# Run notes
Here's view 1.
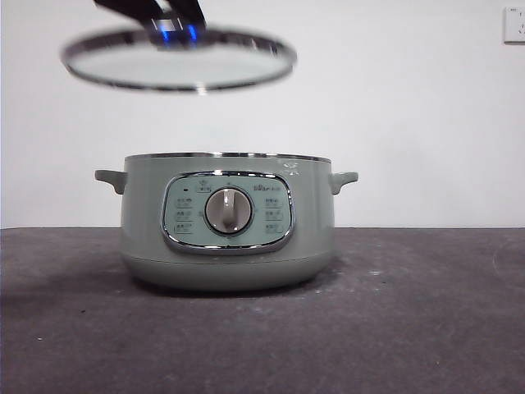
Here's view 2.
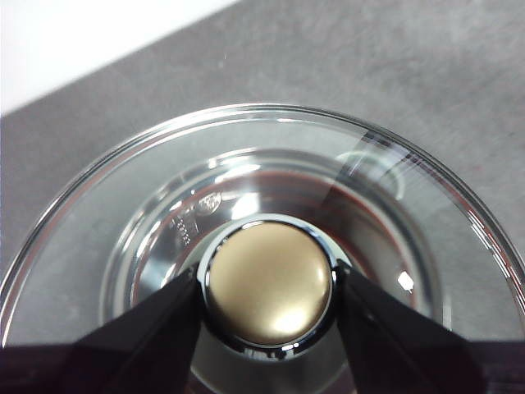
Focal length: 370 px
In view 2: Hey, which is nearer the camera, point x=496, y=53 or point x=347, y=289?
point x=347, y=289

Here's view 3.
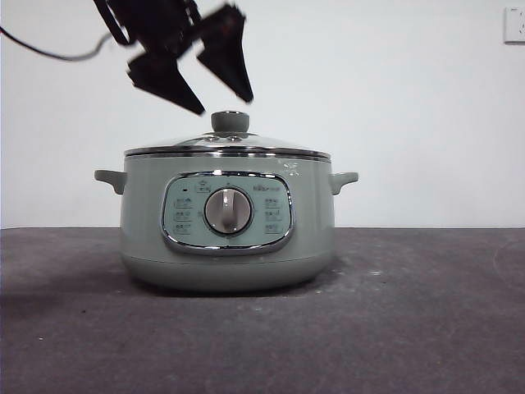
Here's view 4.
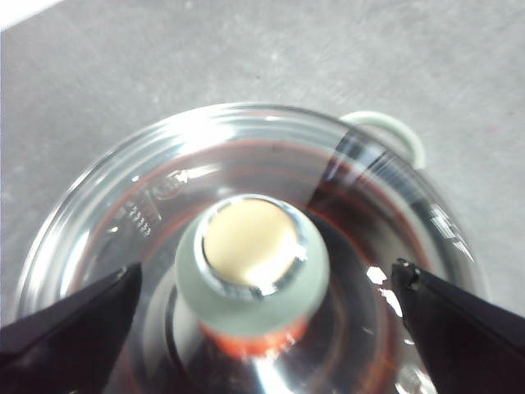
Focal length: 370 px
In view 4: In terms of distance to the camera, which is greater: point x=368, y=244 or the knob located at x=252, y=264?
point x=368, y=244

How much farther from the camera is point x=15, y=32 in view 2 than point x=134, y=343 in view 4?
23.5 cm

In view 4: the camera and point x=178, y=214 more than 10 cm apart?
yep

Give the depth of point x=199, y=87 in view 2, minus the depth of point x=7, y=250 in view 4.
23.9 cm

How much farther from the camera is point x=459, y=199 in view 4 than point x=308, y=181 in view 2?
18.3 cm

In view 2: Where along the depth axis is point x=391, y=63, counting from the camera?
61.5 cm

